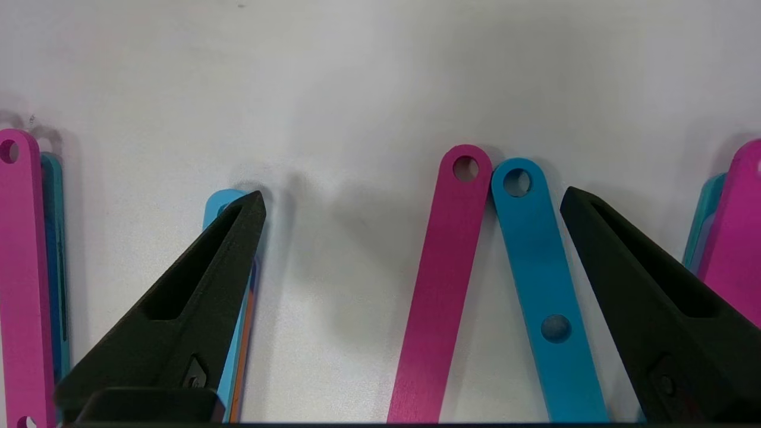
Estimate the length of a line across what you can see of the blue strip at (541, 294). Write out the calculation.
Actual span ≈ 1.8 cm
Opposite edges: (520, 300), (573, 286)
Span in the image = √((573 − 520)² + (300 − 286)²) = 55 px
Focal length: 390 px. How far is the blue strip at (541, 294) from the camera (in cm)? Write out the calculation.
Distance from the camera = focal length × actual span ÷ span in the image = 390 × 1.8 ÷ 55 = 12.8 cm
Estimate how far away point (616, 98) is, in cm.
13.2
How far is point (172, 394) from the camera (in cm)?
6.2
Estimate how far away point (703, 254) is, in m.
0.12
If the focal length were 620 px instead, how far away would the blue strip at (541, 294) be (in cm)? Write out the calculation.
Distance from the camera = focal length × actual span ÷ span in the image = 620 × 1.8 ÷ 55 = 20.3 cm
